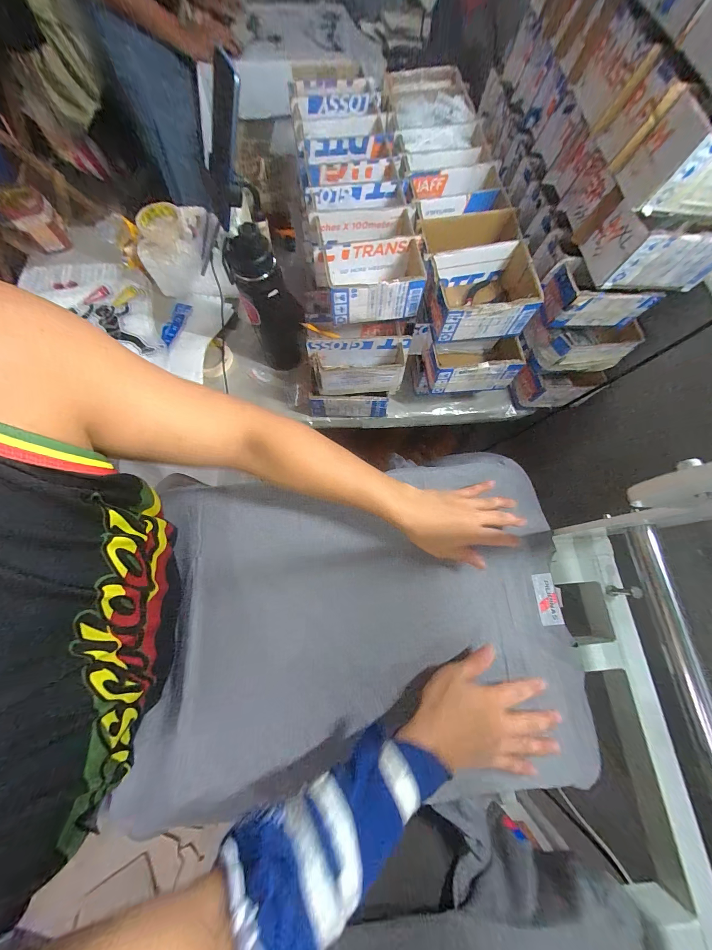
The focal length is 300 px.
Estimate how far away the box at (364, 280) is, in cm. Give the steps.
Edge pixels: (315, 276), (426, 276)
Real span ~ 18.6 cm
Span in pixels = 426 - 315 = 111 px
Distance from the camera = focal length * real span / span in pixels = 300 * 18.6 / 111 = 50.3 cm
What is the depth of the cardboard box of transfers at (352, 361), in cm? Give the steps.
Edge pixels: (309, 361), (407, 359)
Real span ~ 17.8 cm
Span in pixels = sqrt((407 - 309)**2 + (361 - 359)**2) = 98 px
Distance from the camera = focal length * real span / span in pixels = 300 * 17.8 / 98 = 54.5 cm
